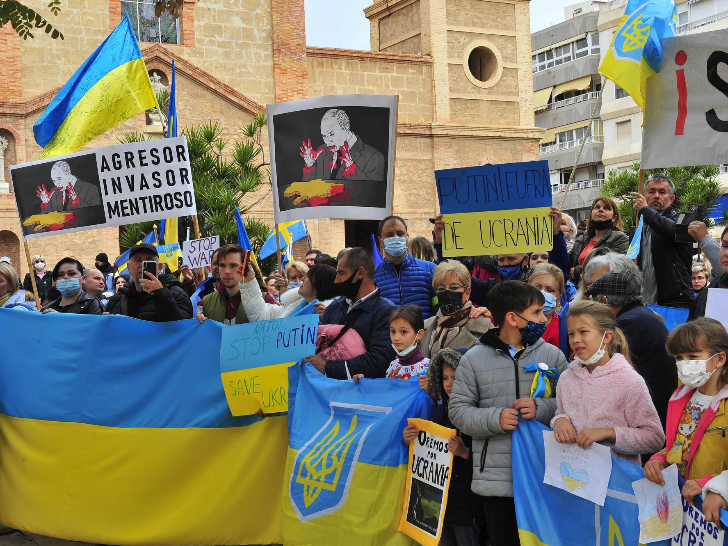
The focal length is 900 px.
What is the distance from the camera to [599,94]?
25.7 feet

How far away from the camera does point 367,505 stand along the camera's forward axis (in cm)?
524

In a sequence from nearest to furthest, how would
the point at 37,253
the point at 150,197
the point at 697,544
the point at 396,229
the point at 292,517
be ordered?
the point at 697,544
the point at 292,517
the point at 396,229
the point at 150,197
the point at 37,253

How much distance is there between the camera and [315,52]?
29.5 m

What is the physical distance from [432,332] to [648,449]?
1904mm

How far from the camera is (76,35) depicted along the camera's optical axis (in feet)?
87.0

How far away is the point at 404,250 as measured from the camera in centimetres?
666

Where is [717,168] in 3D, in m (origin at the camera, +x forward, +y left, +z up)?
(27.67, -10.92, 3.24)

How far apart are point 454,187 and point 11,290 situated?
4120 mm

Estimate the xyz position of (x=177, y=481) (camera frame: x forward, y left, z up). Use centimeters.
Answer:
(652, 135, -152)

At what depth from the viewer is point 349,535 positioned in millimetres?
5274

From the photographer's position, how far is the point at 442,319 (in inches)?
221

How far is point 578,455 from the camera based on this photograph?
4166mm

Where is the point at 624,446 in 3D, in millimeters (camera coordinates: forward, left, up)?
(3993, -1160, -774)

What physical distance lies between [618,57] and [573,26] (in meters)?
54.6

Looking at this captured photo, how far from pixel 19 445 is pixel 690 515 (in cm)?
547

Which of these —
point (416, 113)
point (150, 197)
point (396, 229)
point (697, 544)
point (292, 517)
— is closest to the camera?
point (697, 544)

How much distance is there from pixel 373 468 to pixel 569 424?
149 centimetres

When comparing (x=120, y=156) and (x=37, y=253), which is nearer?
(x=120, y=156)

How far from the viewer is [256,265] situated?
796 centimetres

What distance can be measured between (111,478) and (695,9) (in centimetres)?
5162

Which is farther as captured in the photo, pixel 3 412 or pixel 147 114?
pixel 147 114

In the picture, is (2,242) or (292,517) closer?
(292,517)
